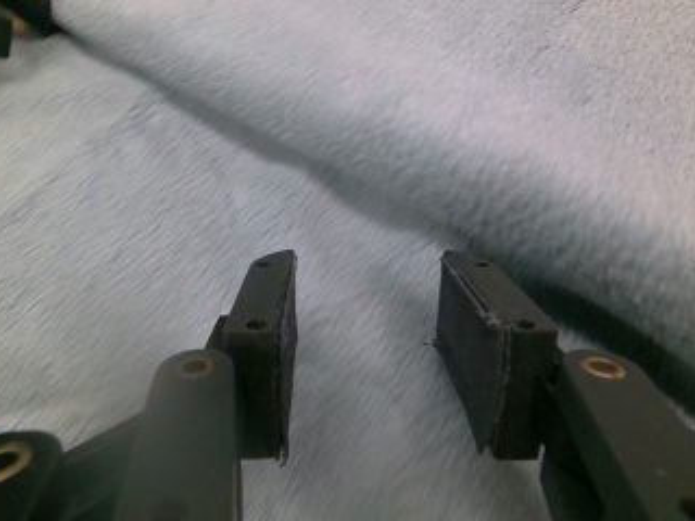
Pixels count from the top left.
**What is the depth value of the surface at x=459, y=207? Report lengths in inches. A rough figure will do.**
Maybe 5 inches.

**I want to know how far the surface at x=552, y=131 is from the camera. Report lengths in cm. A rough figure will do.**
Roughly 14 centimeters from the viewpoint.

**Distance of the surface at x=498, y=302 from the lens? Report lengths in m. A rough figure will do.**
Around 0.08 meters.

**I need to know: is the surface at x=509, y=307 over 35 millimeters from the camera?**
Yes

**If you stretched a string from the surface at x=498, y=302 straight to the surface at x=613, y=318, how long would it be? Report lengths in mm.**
38 millimeters

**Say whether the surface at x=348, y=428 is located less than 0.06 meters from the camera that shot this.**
No

